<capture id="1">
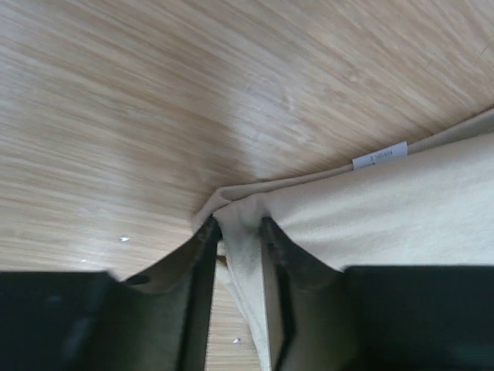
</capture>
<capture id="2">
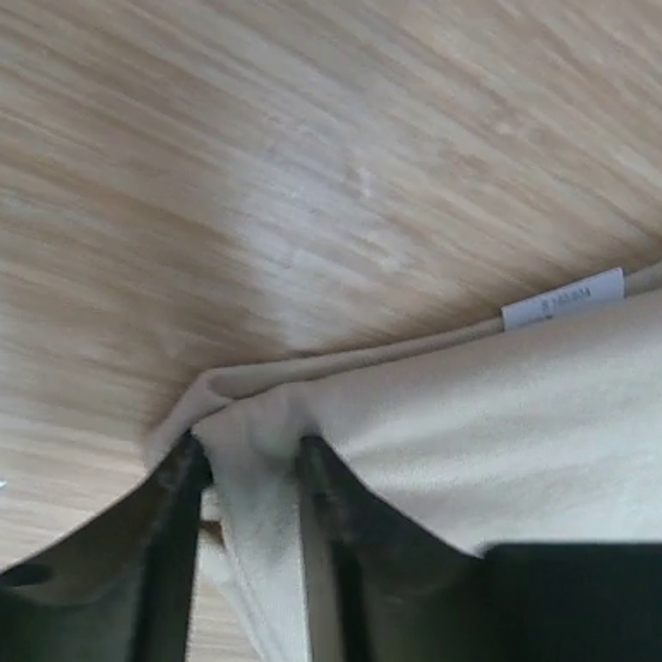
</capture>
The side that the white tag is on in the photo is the right.
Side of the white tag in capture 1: right.
